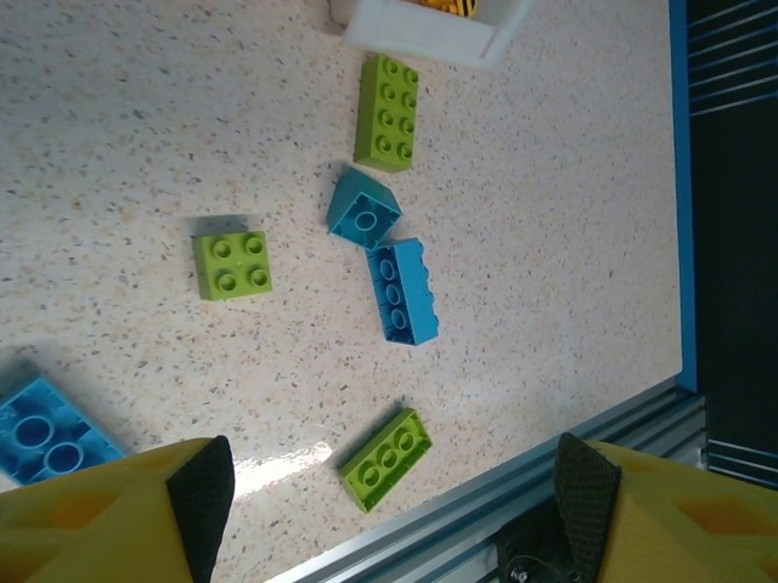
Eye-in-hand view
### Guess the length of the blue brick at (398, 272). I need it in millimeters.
62 mm.

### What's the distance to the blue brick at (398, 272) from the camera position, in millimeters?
286 mm.

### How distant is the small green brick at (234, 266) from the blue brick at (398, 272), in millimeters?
98 mm.

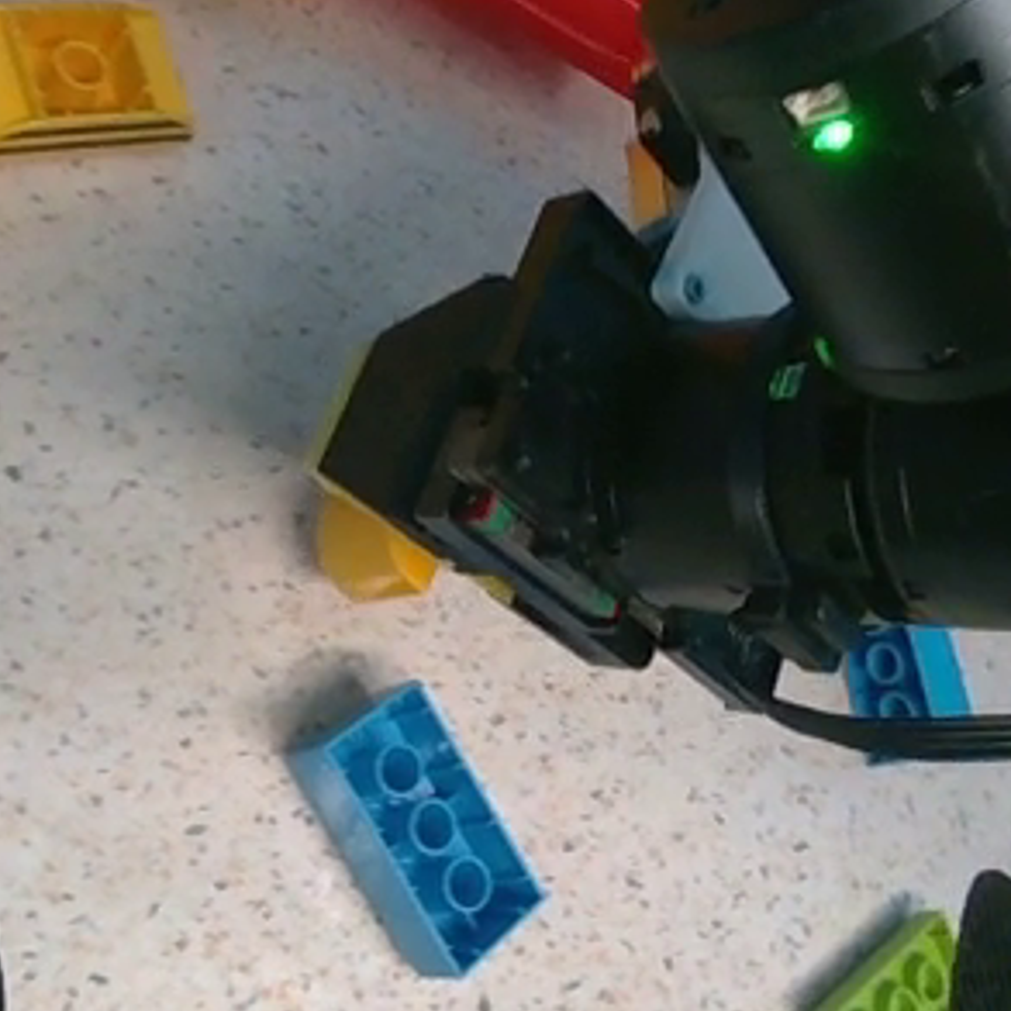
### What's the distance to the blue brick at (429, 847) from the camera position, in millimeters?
320 mm.

